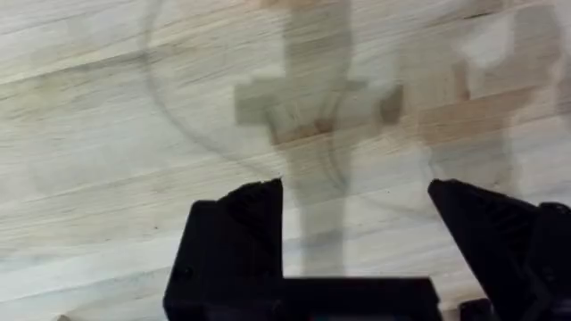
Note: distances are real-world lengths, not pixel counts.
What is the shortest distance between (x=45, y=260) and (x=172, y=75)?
317mm

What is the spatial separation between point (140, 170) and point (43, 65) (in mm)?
150

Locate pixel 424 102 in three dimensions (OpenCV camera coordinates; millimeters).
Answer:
(166, -73, 382)

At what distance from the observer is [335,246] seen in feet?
1.487

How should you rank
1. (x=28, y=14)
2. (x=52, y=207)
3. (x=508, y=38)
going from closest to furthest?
(x=28, y=14) → (x=508, y=38) → (x=52, y=207)

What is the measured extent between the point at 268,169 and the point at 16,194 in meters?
0.316

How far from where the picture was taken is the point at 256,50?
0.353 meters

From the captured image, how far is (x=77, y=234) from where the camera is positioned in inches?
16.91

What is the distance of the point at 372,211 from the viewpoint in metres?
0.435

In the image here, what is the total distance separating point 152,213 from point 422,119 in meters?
0.359

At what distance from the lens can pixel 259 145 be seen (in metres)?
0.394

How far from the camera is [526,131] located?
1.315 feet

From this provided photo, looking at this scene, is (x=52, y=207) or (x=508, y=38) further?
(x=52, y=207)

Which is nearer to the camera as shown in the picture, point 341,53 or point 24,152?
point 341,53

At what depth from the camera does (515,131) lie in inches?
15.76

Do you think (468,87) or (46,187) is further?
(46,187)

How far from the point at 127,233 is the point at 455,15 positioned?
473mm

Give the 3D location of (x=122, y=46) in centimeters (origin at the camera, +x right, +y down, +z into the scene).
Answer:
(-17.1, -12.5, 34.7)

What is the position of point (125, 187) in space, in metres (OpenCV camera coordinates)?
(-0.198, 0.030, 0.407)

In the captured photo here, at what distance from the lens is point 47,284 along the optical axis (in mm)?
457

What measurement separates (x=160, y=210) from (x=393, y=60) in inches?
13.34

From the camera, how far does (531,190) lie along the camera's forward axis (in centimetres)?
43.2

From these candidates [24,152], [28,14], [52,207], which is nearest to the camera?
[28,14]
